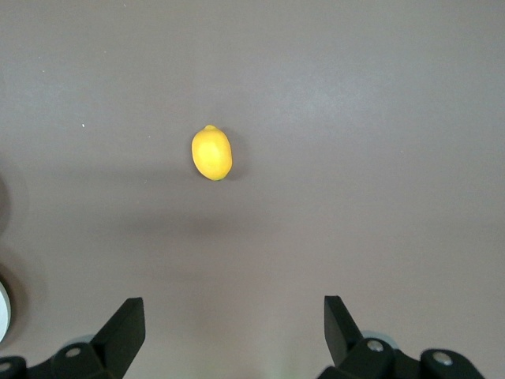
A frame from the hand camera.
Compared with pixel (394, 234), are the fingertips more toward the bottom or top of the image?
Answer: Bottom.
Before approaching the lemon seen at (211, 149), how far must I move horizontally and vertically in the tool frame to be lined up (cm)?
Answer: 5.5 left and 8.7 up
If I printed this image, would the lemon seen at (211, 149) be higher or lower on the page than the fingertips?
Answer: Higher.
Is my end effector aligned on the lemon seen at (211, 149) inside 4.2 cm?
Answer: No.
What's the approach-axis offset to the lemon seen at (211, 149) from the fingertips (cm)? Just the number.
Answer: 33.3
